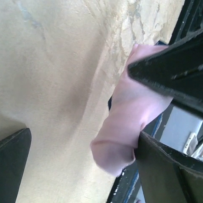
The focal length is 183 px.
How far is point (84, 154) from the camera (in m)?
0.23
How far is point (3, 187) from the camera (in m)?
0.10
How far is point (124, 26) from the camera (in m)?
0.20
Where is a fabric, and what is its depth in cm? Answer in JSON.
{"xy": [128, 110], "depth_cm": 13.6}
